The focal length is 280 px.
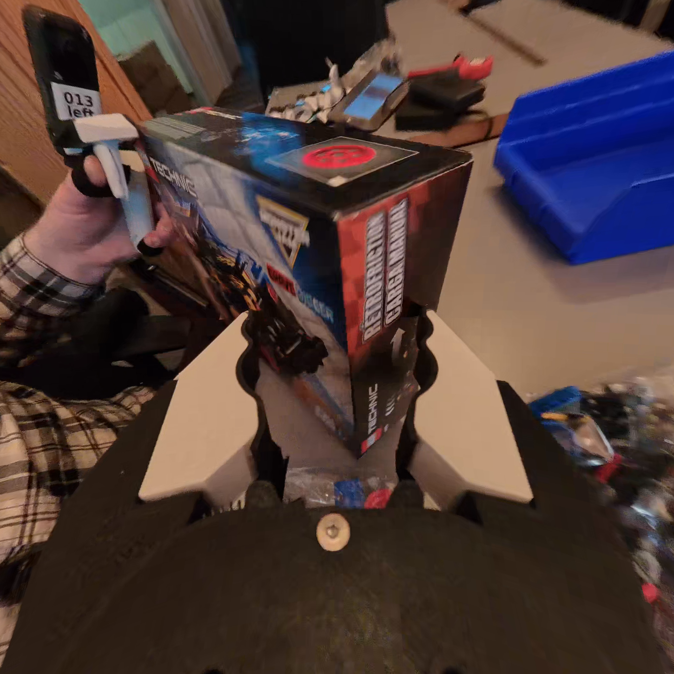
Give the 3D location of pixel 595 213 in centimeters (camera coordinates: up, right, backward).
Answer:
(15.3, 31.9, -34.9)

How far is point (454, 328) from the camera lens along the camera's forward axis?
312mm

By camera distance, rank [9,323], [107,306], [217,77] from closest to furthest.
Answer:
1. [9,323]
2. [107,306]
3. [217,77]

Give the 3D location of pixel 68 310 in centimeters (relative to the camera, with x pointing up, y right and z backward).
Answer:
(3.4, -34.6, -36.5)

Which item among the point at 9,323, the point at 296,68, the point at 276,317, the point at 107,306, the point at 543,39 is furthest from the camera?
the point at 296,68

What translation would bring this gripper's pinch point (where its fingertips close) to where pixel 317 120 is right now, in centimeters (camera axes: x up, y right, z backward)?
(45.2, -4.3, -45.7)

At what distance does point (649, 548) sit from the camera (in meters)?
0.158

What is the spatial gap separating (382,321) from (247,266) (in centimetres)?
8.8

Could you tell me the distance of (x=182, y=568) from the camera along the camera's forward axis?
0.045 meters

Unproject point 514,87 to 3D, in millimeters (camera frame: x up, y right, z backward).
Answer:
(449, 320, -508)

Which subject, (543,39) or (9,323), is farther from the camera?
(543,39)

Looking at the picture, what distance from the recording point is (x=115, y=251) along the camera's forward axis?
319mm

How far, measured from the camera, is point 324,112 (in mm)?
592

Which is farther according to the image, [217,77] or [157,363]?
[217,77]

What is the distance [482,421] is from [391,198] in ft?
0.246

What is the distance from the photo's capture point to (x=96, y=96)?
0.282 metres

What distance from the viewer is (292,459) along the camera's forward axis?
10.76 inches

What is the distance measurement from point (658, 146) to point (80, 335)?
959 mm

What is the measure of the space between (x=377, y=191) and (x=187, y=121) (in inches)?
6.90

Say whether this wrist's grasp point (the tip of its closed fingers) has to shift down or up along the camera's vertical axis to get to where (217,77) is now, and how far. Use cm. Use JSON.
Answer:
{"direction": "up", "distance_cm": 344.7}

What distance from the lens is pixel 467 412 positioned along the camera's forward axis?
0.078 meters

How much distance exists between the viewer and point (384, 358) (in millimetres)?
153

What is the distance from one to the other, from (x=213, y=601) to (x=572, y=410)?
0.241m

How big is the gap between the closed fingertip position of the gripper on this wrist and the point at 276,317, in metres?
0.044

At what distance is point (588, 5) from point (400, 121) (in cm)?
214.7

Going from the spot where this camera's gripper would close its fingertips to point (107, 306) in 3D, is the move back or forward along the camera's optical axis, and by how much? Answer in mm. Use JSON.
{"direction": "forward", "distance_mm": 399}

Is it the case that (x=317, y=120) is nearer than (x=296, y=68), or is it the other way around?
(x=317, y=120)
